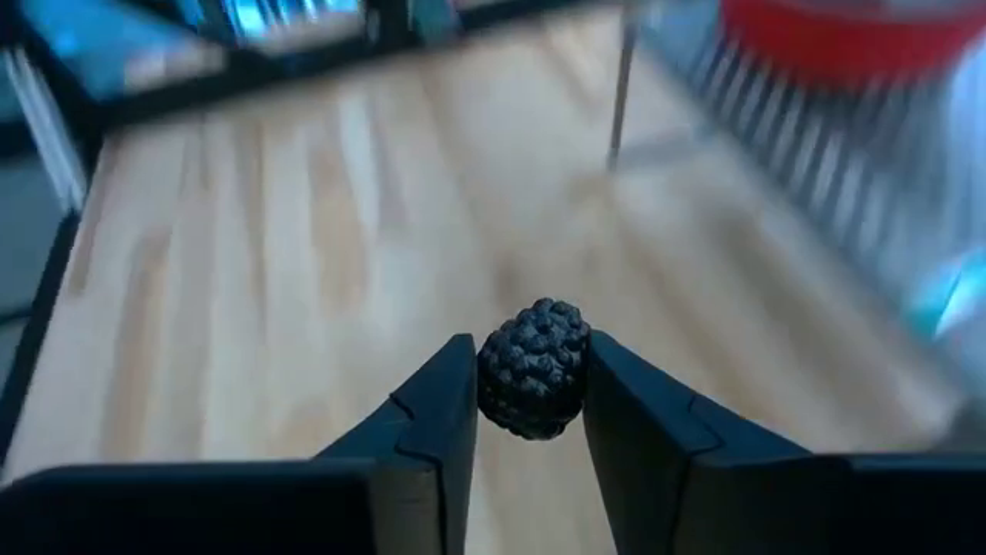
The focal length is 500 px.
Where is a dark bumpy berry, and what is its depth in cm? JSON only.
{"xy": [533, 367], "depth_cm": 9.7}
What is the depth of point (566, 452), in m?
0.311
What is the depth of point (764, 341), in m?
0.339
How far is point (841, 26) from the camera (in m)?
0.250
